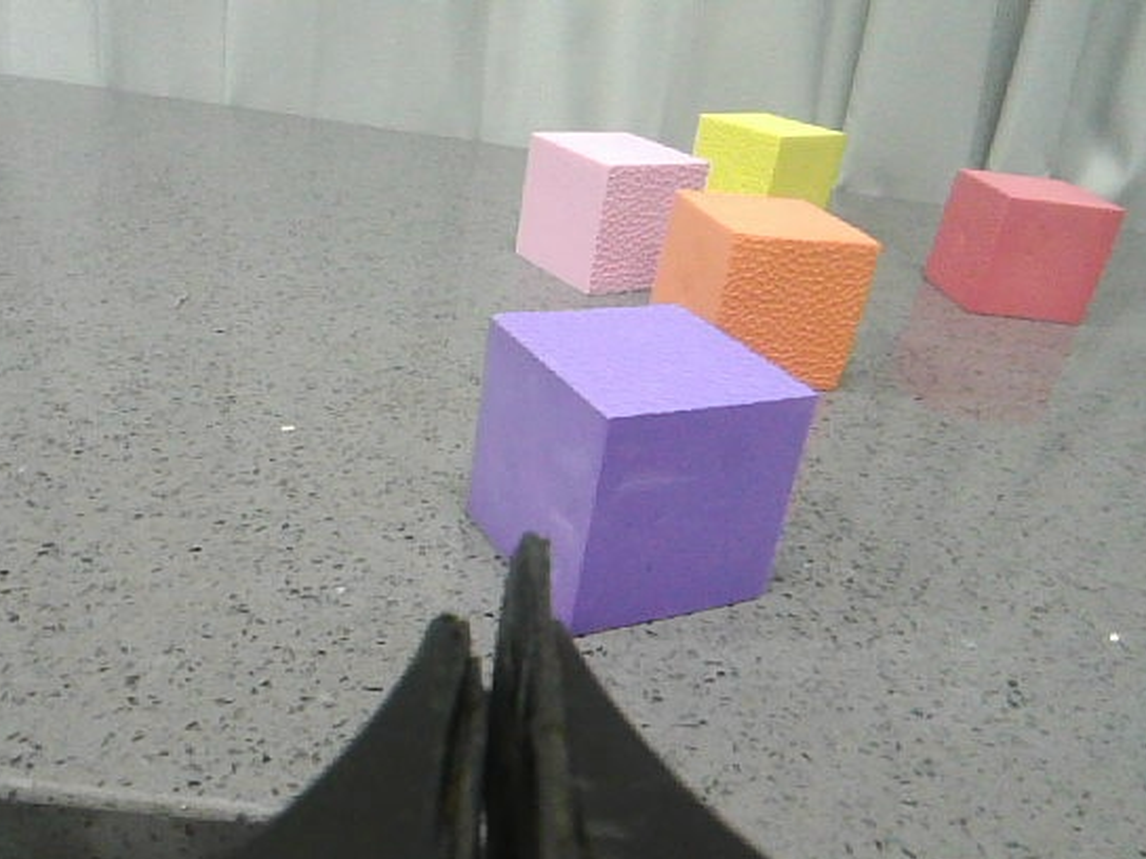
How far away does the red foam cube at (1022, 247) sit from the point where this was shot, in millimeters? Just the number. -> 511
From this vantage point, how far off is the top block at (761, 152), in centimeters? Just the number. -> 58.1
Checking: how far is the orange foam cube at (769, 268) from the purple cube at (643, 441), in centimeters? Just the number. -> 17.5
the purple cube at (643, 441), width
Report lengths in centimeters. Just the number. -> 8.2
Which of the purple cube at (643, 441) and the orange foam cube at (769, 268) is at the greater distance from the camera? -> orange foam cube
